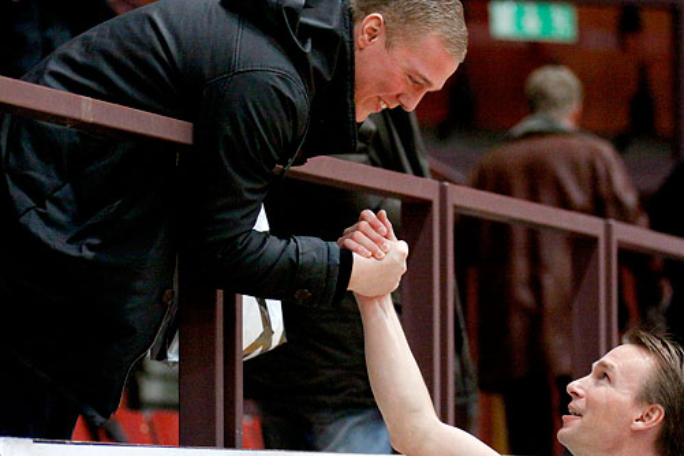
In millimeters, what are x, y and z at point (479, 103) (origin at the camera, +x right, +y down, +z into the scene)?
(723, -655, 16460)

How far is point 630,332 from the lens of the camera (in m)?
6.22

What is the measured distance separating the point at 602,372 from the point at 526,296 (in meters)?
4.46

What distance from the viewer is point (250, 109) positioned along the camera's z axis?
523 cm

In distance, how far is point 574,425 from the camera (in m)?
5.92

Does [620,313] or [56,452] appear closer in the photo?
[56,452]

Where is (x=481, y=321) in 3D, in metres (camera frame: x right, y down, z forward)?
(0.47, 0.32, 10.69)

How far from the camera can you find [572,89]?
35.5 ft

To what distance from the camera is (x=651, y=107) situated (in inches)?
666

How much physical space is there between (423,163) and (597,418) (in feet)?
6.19

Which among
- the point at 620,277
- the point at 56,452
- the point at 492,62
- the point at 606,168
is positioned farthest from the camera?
the point at 492,62

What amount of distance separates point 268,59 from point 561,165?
519 cm

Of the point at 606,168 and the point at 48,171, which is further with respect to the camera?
the point at 606,168

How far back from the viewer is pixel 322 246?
220 inches

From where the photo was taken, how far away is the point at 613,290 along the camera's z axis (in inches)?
337

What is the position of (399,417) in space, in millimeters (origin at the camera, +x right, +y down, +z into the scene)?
(111, 365, 6058)

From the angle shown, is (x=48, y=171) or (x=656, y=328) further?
(x=656, y=328)

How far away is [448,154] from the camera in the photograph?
1584 centimetres

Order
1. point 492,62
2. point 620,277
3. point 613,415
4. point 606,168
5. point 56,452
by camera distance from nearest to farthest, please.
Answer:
point 56,452 < point 613,415 < point 606,168 < point 620,277 < point 492,62

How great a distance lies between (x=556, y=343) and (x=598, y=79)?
6575 millimetres

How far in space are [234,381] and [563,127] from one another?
191 inches

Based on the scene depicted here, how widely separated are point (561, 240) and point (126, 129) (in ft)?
18.1

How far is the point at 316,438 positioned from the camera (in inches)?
285
